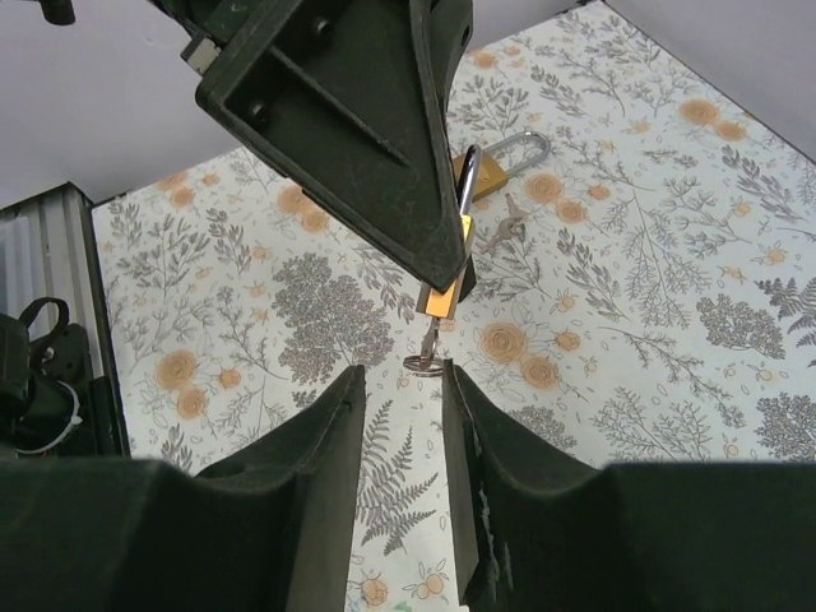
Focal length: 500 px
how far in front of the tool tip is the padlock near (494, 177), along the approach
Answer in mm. 356 millimeters
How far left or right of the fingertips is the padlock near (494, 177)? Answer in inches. 3.5 inches right
